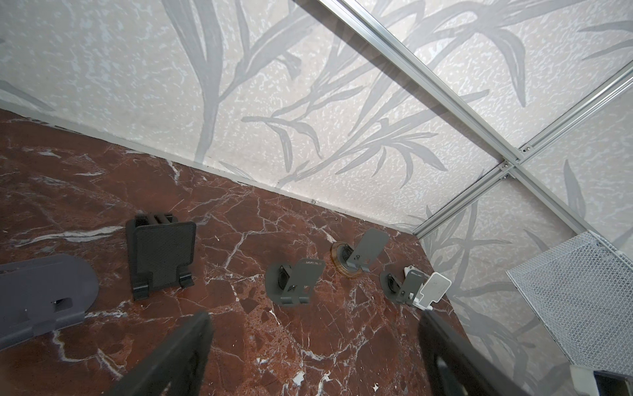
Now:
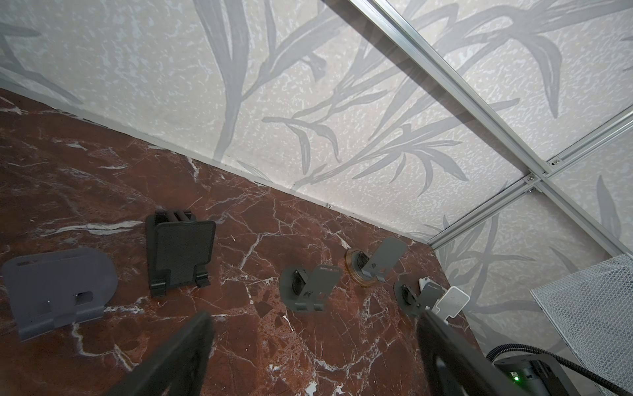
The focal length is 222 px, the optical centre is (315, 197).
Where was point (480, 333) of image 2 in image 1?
[463, 315]
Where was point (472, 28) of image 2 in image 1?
[440, 23]
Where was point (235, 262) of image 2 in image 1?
[220, 261]
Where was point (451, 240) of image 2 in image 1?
[434, 229]
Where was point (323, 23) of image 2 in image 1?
[295, 22]
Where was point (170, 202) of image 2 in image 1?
[150, 205]
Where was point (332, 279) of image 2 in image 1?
[315, 272]
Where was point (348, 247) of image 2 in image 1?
[334, 240]
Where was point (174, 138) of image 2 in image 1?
[152, 141]
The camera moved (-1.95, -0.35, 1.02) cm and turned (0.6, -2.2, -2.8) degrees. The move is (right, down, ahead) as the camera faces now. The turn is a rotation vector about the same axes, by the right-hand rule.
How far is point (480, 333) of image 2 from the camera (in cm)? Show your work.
Match in image 1: (463, 315)
Lens distortion: small, but non-square pixels can throw off triangulation
Depth ~ 67.7 cm
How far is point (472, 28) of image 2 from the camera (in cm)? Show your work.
Match in image 1: (440, 23)
Lens distortion: small, but non-square pixels can throw off triangulation
Depth ~ 39.7 cm
